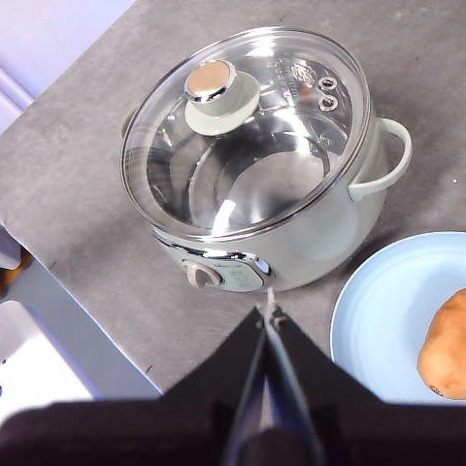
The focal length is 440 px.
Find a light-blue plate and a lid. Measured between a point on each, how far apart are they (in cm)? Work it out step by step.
Light-blue plate: pixel (388, 303), depth ≈ 41.2 cm
Lid: pixel (224, 160), depth ≈ 51.9 cm
Gap across the image ≈ 22.4 cm
Depth gap = 51.9 - 41.2 = 10.7 cm
Straight-line distance = √(gap across the image² + depth gap²) = √(22.4² + 10.7²) = 24.8 cm
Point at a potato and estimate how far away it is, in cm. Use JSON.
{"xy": [464, 349], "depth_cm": 32.7}
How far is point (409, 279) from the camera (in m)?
0.415
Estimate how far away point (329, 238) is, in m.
0.384
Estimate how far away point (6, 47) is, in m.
1.264
